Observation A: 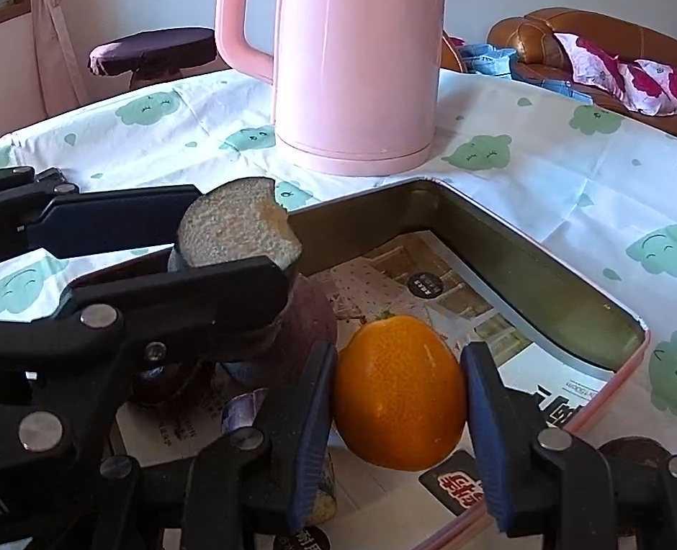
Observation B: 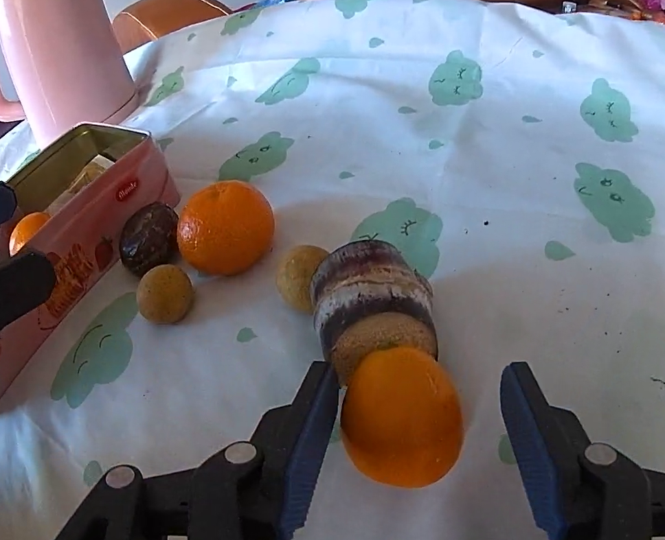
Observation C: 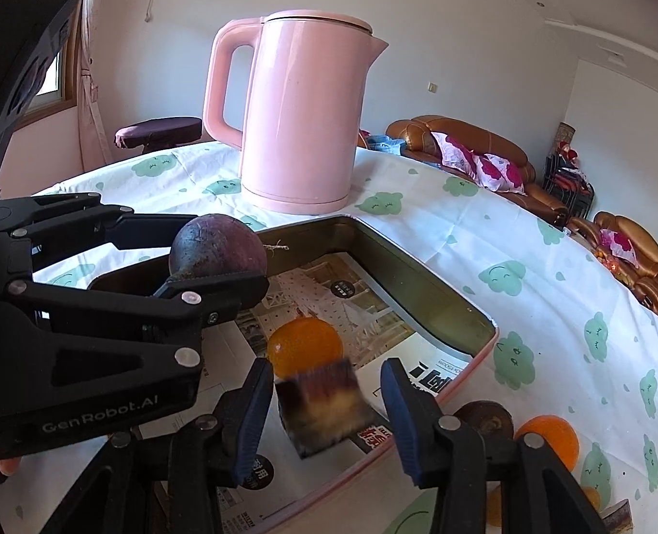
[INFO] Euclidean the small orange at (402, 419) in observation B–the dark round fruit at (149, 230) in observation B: 15.8 centimeters
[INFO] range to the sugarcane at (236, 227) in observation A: 11.5 centimeters
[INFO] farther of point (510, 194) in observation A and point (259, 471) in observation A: point (510, 194) in observation A
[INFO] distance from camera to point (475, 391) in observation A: 9.7 centimeters
